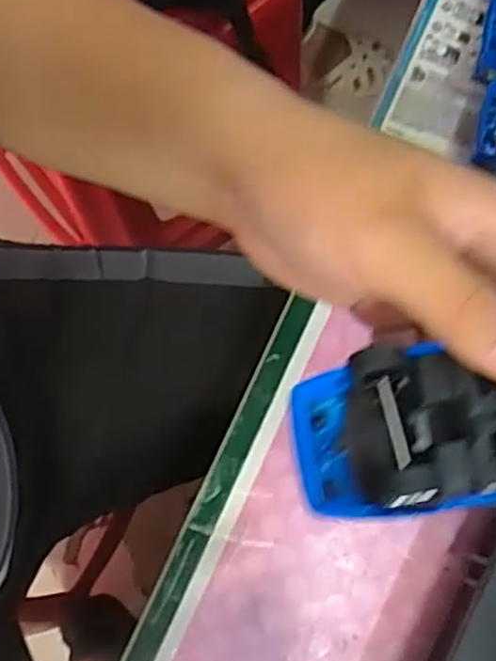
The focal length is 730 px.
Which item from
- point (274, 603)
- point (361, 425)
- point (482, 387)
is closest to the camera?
point (482, 387)

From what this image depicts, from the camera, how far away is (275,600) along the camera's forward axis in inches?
14.49

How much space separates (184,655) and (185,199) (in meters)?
0.228

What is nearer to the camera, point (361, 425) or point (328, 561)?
point (361, 425)

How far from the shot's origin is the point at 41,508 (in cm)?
55.7

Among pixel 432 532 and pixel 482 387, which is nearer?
pixel 482 387

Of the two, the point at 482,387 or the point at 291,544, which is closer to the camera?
the point at 482,387

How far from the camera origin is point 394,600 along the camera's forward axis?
0.369 metres

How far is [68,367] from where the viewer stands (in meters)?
0.531

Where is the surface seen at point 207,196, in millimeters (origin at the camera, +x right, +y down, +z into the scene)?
(-15, -51, 283)

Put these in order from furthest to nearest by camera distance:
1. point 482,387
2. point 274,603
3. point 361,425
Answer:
point 274,603
point 361,425
point 482,387

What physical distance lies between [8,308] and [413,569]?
1.052ft

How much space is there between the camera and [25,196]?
1048 millimetres

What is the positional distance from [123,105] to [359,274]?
0.406 ft

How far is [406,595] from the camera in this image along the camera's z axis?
370 millimetres

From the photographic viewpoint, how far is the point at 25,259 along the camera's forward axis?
545mm

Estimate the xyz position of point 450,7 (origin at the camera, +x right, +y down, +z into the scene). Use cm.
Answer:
(11.9, -18.9, 43.7)

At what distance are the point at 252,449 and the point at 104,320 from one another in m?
0.190

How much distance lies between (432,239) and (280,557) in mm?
215

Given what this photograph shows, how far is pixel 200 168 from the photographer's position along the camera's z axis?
271mm

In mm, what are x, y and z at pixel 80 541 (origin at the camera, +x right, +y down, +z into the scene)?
(-252, 319, 1083)

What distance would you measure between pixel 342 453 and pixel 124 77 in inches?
6.61

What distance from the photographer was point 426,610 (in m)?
0.367
